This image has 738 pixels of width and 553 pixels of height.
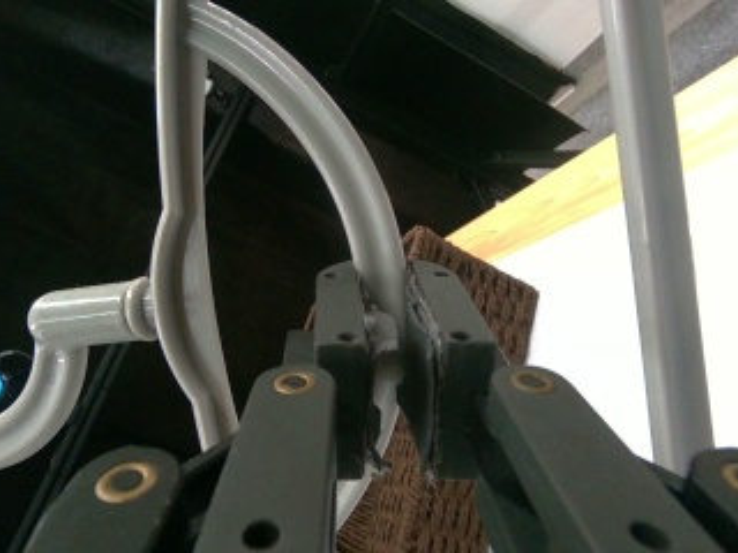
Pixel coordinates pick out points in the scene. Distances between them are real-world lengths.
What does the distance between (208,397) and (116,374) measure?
1201 mm

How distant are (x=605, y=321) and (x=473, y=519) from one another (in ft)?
0.521

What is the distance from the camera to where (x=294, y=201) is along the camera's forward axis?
1.388 metres

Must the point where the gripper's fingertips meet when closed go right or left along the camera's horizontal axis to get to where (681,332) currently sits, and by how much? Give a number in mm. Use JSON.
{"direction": "right", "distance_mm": 52}

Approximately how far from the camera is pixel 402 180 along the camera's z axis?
1.568 metres

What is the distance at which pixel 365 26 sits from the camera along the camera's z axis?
1.323 metres

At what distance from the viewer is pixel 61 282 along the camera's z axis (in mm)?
1124

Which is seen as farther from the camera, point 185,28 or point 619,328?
point 619,328

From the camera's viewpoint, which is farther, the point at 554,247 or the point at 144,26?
the point at 144,26

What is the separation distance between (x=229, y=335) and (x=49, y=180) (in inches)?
22.35

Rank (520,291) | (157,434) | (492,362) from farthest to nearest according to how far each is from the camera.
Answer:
(157,434) → (520,291) → (492,362)

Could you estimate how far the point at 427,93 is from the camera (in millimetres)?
1468

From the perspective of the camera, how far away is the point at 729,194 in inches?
11.53

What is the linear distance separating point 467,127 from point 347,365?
156.8 cm

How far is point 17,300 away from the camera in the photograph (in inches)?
42.47

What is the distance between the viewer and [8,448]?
88 millimetres

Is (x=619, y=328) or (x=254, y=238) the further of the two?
(x=254, y=238)

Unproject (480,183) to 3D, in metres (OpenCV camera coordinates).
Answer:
(0.351, -0.295, 1.606)

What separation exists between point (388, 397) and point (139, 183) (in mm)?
1315

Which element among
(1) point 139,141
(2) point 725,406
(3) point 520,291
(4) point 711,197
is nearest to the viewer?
(2) point 725,406

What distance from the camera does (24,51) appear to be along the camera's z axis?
3.869 ft

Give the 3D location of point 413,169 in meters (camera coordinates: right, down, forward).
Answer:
(0.139, -0.338, 1.589)

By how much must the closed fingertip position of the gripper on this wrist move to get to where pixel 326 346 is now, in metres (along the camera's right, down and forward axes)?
(-0.009, 0.004, -0.038)

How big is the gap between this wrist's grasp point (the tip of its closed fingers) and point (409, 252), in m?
0.272

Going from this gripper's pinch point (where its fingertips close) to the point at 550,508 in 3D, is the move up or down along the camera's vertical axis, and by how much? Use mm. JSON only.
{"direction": "down", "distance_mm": 18}

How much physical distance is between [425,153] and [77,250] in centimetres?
101.5

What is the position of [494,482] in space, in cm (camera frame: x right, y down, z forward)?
(1.8, 2.9, 7.1)
